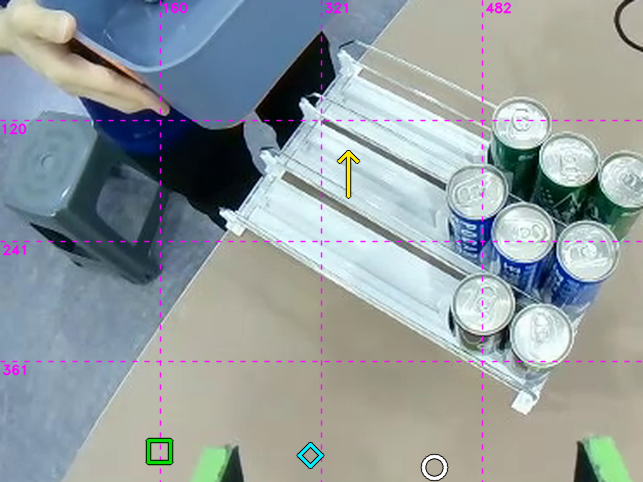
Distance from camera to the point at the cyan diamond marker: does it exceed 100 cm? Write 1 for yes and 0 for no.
0
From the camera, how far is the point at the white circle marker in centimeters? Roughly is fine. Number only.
57
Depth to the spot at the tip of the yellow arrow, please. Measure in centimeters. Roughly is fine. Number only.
69
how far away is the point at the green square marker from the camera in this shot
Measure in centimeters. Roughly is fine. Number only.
64
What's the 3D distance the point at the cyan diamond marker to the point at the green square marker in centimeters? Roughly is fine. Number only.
17
